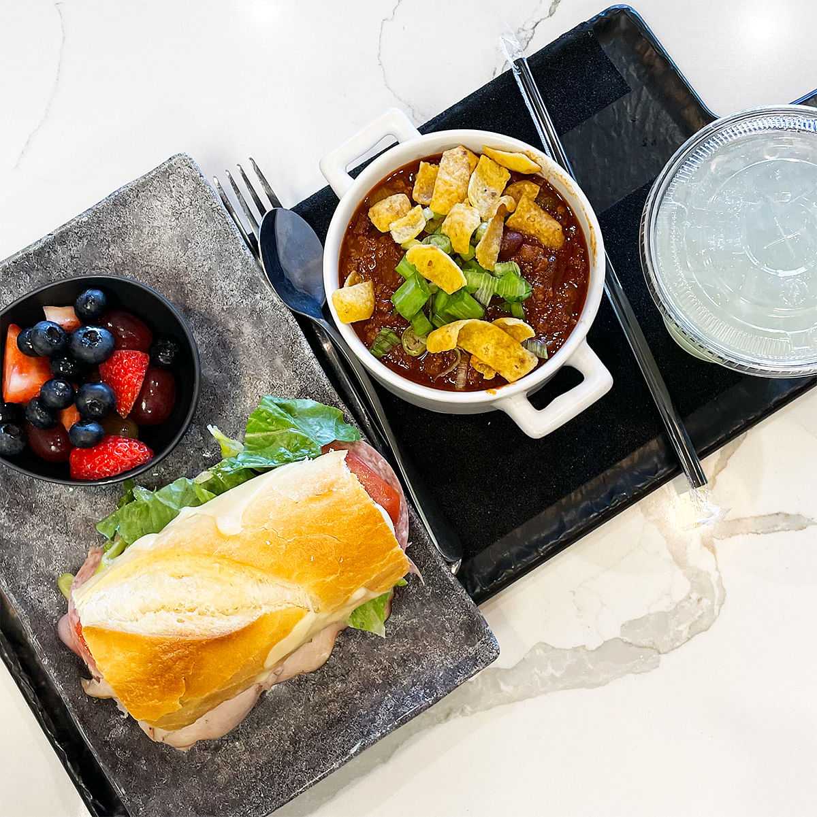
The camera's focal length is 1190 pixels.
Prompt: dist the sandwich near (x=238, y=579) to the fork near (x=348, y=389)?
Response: 10.3 centimeters.

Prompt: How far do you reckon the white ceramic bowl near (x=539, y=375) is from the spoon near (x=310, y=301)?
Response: 11.1 centimeters.

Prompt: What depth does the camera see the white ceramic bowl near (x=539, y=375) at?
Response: 45.7 centimeters.

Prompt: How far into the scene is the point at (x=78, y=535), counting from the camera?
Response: 52.0 centimeters.

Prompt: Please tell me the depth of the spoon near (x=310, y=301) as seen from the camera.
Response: 50.9 centimeters.

